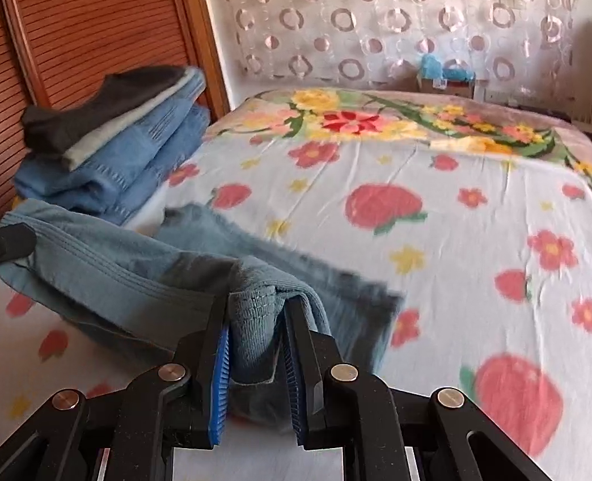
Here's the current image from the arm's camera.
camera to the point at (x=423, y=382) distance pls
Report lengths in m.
0.198
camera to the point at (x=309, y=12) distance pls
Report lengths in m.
1.706
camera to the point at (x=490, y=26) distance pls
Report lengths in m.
1.381
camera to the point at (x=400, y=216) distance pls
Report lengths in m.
0.319
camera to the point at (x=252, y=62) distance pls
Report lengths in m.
2.053
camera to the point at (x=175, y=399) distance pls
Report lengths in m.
0.071
